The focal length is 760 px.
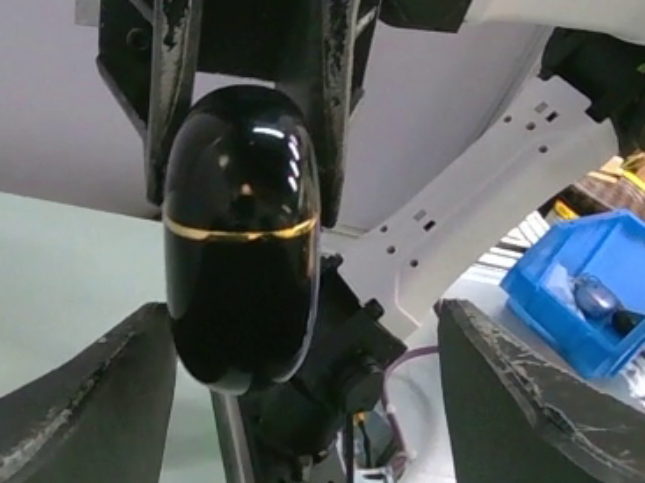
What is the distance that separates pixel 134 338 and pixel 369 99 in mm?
689

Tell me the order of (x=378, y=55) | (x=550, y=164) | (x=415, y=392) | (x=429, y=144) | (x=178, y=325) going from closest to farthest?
1. (x=178, y=325)
2. (x=550, y=164)
3. (x=415, y=392)
4. (x=378, y=55)
5. (x=429, y=144)

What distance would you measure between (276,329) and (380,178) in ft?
2.480

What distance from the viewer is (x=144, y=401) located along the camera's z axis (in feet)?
0.406

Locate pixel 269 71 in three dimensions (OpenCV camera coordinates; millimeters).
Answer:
(-14, -45, 200)

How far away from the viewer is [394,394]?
68.1 centimetres

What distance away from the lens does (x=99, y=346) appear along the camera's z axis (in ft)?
0.392

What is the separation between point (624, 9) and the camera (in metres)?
0.400

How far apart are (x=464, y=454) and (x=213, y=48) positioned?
124 mm

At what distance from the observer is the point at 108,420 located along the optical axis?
102 millimetres

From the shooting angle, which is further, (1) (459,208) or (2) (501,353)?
(1) (459,208)

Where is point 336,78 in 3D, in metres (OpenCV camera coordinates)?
(0.003, -0.031, 0.142)

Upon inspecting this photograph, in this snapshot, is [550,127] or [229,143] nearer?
[229,143]

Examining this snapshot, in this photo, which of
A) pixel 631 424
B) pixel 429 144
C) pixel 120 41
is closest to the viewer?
pixel 631 424

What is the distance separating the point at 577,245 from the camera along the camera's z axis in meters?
0.938

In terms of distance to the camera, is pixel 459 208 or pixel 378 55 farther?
pixel 378 55

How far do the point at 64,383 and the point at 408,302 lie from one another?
40.8 cm

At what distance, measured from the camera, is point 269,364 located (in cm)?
11.1

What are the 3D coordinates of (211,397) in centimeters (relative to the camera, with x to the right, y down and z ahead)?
(-8.6, 12.1, 58.9)

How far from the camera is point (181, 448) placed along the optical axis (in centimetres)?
53.9

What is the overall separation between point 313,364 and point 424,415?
208mm

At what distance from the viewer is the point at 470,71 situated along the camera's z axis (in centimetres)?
79.8

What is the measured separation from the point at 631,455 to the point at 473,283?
83.5 centimetres
